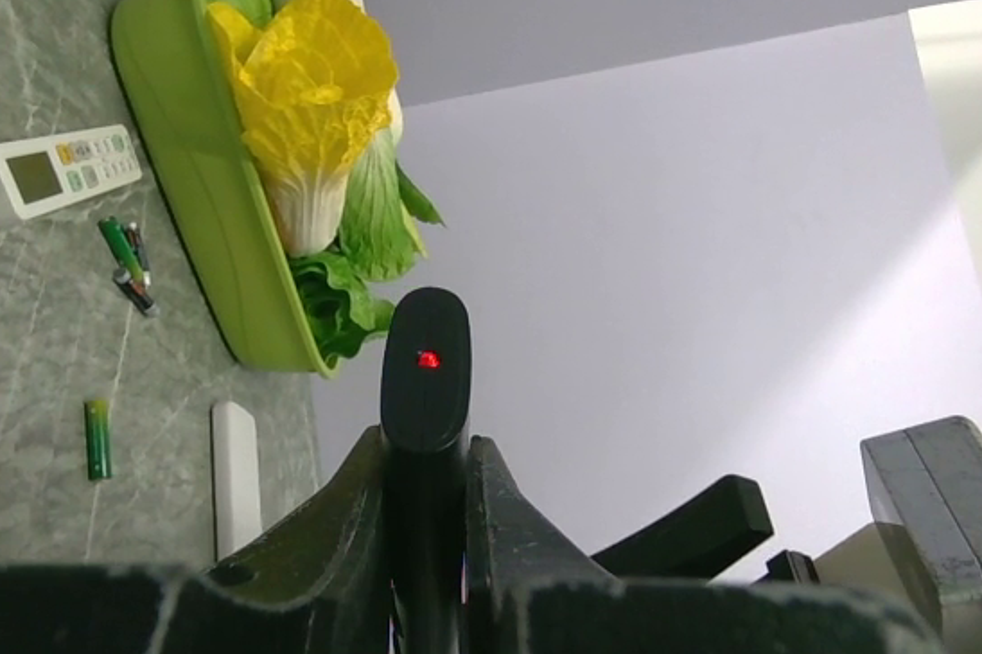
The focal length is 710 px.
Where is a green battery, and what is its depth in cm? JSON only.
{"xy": [99, 469], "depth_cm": 37.1}
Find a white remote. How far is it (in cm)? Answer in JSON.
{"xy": [15, 182], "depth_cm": 32.5}
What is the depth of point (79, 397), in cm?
37.7
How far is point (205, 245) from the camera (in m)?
0.54
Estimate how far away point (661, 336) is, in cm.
88.3
